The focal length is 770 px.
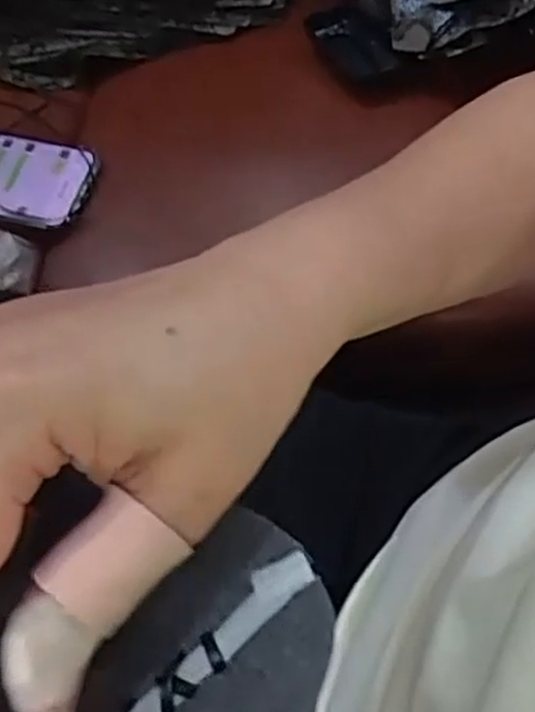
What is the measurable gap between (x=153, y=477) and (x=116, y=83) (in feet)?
1.899

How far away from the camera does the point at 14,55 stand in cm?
71.5

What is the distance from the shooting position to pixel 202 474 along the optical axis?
185 mm

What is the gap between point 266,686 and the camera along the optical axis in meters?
0.171

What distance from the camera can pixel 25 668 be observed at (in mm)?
177

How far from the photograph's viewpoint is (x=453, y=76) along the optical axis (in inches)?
22.57

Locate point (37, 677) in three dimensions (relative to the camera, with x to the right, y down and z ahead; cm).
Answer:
(-4.8, 6.7, 17.7)

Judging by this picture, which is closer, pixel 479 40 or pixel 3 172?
pixel 479 40

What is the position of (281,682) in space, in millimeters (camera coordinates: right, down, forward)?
(3, 68, 170)

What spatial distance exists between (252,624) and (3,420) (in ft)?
0.244

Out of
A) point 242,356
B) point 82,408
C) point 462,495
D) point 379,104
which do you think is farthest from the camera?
point 379,104

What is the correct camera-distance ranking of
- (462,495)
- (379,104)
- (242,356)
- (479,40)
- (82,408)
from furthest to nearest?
(379,104) → (479,40) → (462,495) → (242,356) → (82,408)

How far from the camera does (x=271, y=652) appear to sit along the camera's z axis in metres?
0.180

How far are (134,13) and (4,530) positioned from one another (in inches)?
24.47

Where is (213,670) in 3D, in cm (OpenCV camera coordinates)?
(-1.2, 7.1, 18.6)

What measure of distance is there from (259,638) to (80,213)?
0.497 m

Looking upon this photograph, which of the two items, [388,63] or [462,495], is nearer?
[462,495]

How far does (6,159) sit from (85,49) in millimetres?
145

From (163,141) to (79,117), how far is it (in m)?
0.078

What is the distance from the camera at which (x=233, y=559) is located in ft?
0.667

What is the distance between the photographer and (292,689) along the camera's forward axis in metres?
0.166

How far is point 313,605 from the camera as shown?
18.3 cm

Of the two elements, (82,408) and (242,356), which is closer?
(82,408)
